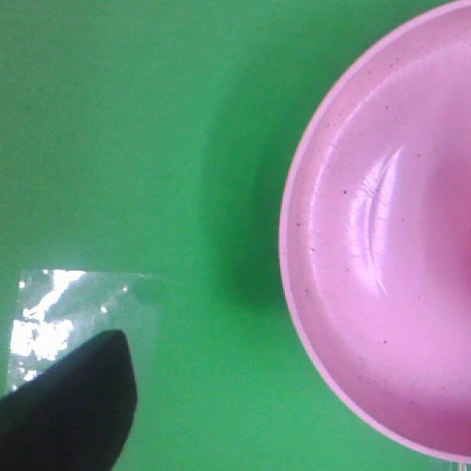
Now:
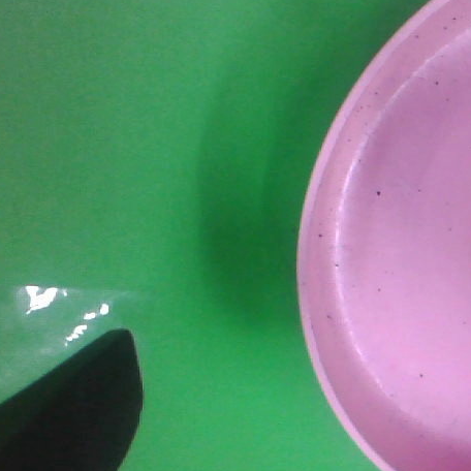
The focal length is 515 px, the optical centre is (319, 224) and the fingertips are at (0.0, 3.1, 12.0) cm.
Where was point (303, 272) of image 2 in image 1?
[284, 253]
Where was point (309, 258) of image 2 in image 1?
[289, 242]
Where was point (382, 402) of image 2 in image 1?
[353, 363]
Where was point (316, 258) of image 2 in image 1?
[295, 243]
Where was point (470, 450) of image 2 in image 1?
[429, 406]
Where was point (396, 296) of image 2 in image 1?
[361, 275]
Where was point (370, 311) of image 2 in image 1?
[340, 288]
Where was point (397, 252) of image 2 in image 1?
[361, 239]
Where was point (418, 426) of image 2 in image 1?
[384, 384]
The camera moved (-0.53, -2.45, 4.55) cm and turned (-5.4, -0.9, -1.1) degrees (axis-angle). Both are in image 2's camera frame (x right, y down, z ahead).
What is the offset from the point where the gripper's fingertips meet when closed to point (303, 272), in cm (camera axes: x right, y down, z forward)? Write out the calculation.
Match in image 1: (284, 253)
Lens distortion: small
Without the rotation = (284, 253) rotated by (5.4, 0.9, 1.1) degrees = (292, 204)
Shift in y = 204 - 272 = -68 px
Pixels from centre = 204 - 224 = -20 px
Depth = (focal length * move down - pixels from centre * move ahead) / shift = (515 * (-2.45) - (-20) * 4.55) / (-68) = (-1261.75 - (-91)) / (-68) = -1170.75 / (-68) = 17.2 cm
Right of the camera = (x - centre x) * depth / focal length = (303 - 319) * 17.2 / 515 = -0.5 cm
Down from the camera = (y - centre y) * depth / focal length = (272 - 224) * 17.2 / 515 = 1.6 cm
Offset = (right, down, depth) - fingertips = (-0.5, 1.6, 17.2) - (0.0, 3.1, 12.0) = (-0.5, -1.5, 5.2) cm
Is that point where the fingertips would close? no
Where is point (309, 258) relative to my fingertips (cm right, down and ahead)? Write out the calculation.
Match in image 1: (289, 242)
Lens distortion: small
Without the rotation = (289, 242) rotated by (5.4, 0.9, 1.1) degrees = (297, 193)
Shift in y = 193 - 258 = -65 px
Pixels from centre = 193 - 224 = -31 px
Depth = (focal length * move down - pixels from centre * move ahead) / shift = (515 * (-2.45) - (-31) * 4.55) / (-65) = (-1261.75 - (-141.05)) / (-65) = -1120.7 / (-65) = 17.2 cm
Right of the camera = (x - centre x) * depth / focal length = (309 - 319) * 17.2 / 515 = -0.3 cm
Down from the camera = (y - centre y) * depth / focal length = (258 - 224) * 17.2 / 515 = 1.1 cm
Offset = (right, down, depth) - fingertips = (-0.3, 1.1, 17.2) - (0.0, 3.1, 12.0) = (-0.3, -2.0, 5.2) cm
Is that point where the fingertips would close? no
